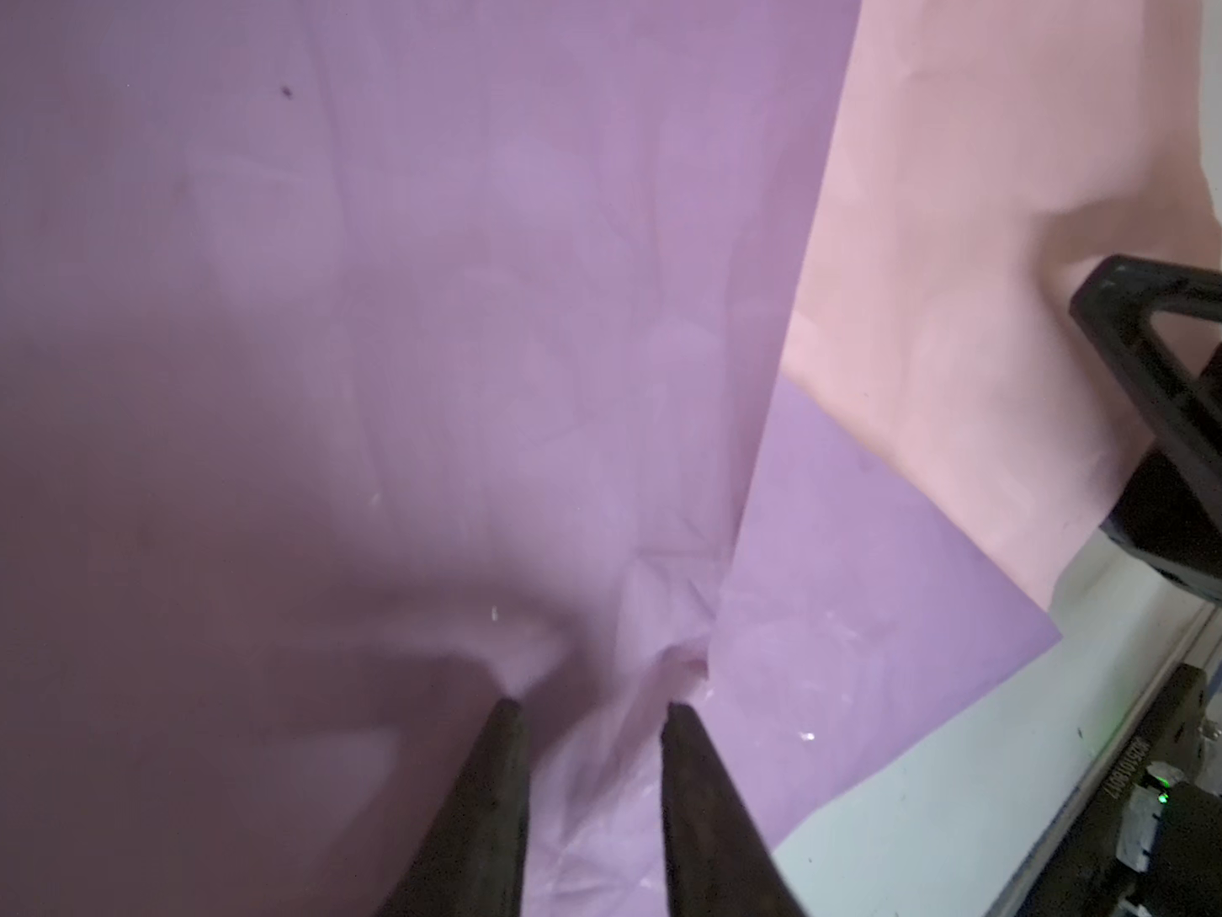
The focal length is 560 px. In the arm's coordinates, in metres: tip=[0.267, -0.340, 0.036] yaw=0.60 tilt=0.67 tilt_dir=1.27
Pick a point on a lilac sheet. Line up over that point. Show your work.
Lilac sheet: at (404, 263)
Going straight down, the gripper lands at: (551, 701)
Error right in the picture ≈ -0.027 m
Error up in the picture ≈ 0.073 m
Picture right, in the arm's axes = (cos(yaw), sin(yaw)) = (cos(0.60), sin(0.60)) = (0.825, 0.565)
Picture up, in the arm's axes = (-sin(yaw), cos(yaw)) = (-0.565, 0.825)
Move = error right × picture right + error up × picture up = -0.027 × (0.825, 0.565) + 0.073 × (-0.565, 0.825) = (-0.064, 0.045) m
Goal = tip + move = (0.267, -0.340) + (-0.064, 0.045) = (0.203, -0.295) m
Distance to move = √((-0.064)² + 0.045²) = 0.078 m
Lined up before moving (within 0.02 m)? 0.078 ≥ 0.02, so no
